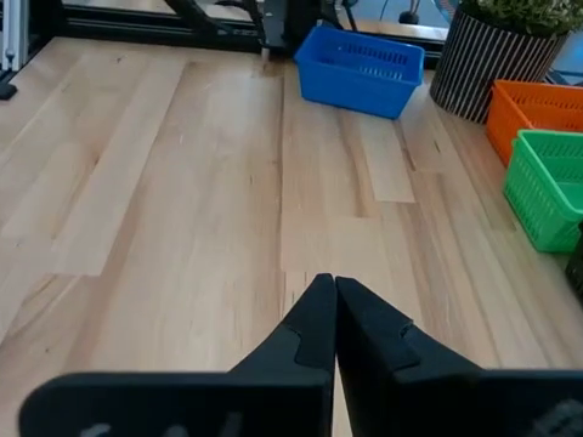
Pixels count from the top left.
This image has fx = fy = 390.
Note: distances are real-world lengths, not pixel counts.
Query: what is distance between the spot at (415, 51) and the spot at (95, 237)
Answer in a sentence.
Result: Going straight from the spot at (415, 51) to the spot at (95, 237) covers 17.3 inches.
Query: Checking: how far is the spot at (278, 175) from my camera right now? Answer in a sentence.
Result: The spot at (278, 175) appears at a camera distance of 15.8 inches.
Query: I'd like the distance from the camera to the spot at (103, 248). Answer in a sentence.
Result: The distance from the camera to the spot at (103, 248) is 12.7 inches.
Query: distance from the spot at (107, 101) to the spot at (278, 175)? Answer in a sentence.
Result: The spot at (107, 101) and the spot at (278, 175) are 9.1 inches apart.
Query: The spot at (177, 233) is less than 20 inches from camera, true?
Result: yes
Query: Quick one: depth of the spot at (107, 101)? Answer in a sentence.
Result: The spot at (107, 101) is at a depth of 18.3 inches.
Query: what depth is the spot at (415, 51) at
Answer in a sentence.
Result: The depth of the spot at (415, 51) is 20.1 inches.
